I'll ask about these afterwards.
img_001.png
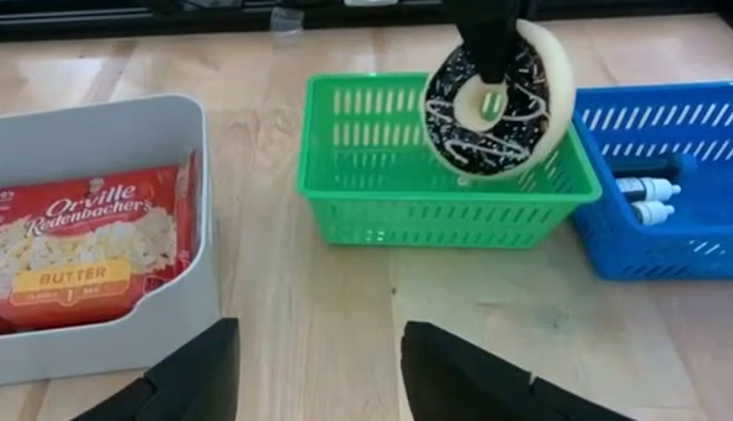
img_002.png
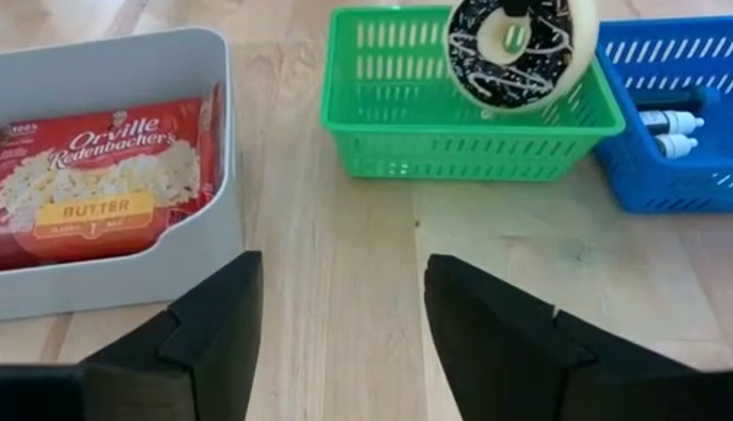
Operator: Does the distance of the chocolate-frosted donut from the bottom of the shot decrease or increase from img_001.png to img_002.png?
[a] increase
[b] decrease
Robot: a
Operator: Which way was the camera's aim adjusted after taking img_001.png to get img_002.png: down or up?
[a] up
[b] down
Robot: b
